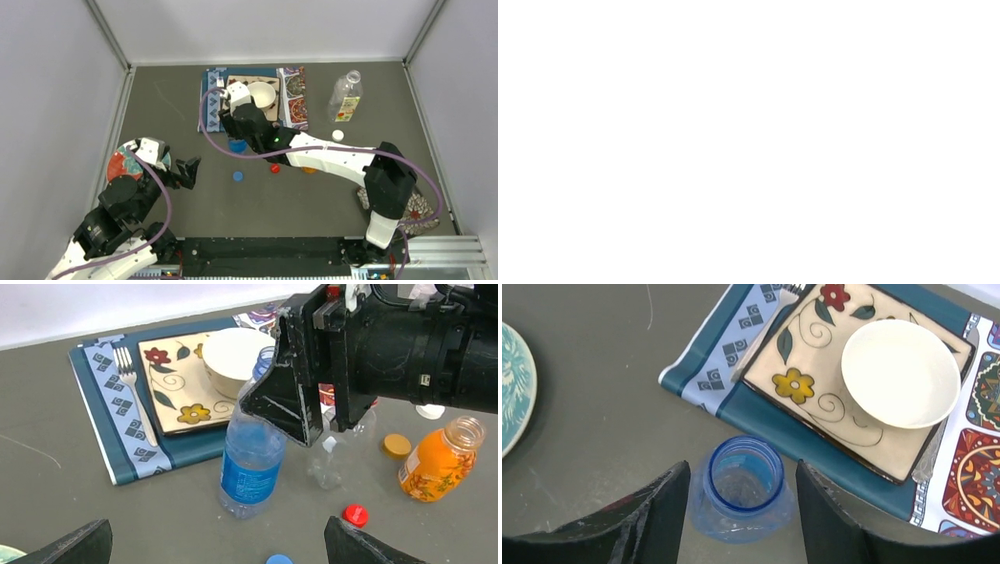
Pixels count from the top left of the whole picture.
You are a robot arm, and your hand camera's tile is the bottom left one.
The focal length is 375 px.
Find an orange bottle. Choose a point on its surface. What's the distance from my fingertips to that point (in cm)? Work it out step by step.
Where the fingertips would meet: at (216, 527), depth ≈ 14.9 cm
Orange bottle: at (439, 460), depth ≈ 43.3 cm
Forward = object depth - fingertip depth = 43.3 - 14.9 = 28.4 cm
Right of the fingertips ≈ 26.2 cm
Down from the fingertips ≈ -4.2 cm
Total distance = √(forward² + right² + down²) = √(28.4² + 26.2² + (-4.2)²) = 38.9 cm
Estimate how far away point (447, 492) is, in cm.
49.8
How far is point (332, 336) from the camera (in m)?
0.212
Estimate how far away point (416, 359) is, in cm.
20.3
